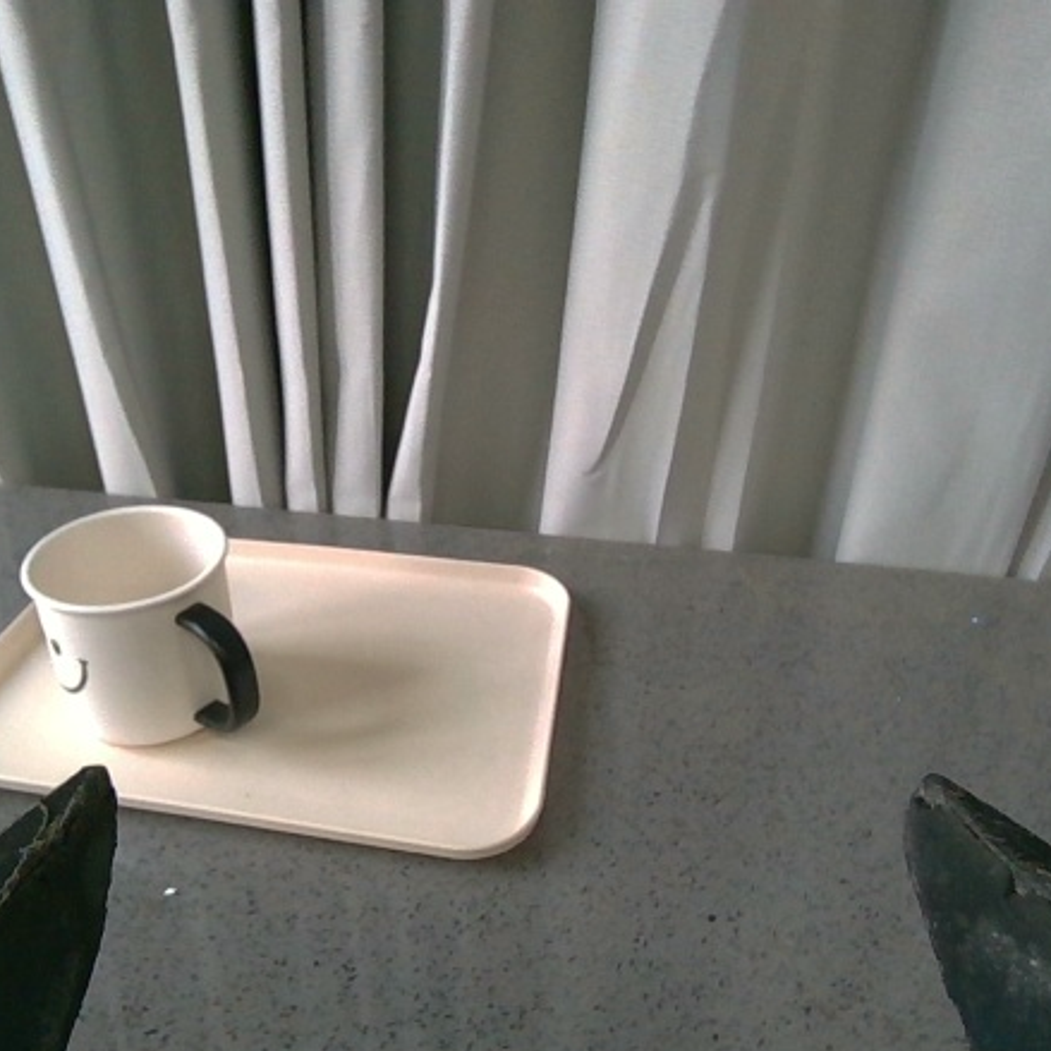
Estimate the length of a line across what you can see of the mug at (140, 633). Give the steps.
Actual size ≈ 12.0 cm
Endpoints: (113, 512), (164, 741)
Apparent size = √((164 − 113)² + (741 − 512)²) = 235 px
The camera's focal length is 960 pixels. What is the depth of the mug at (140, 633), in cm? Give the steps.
Distance from the camera = focal length × actual size ÷ apparent size = 960 × 12.0 ÷ 235 = 49.0 cm
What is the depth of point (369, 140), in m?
0.506
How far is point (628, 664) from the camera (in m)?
0.517
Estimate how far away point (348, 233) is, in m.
0.540
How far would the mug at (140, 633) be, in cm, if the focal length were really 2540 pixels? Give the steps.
Distance from the camera = focal length × actual size ÷ apparent size = 2540 × 12.0 ÷ 235 = 129.7 cm
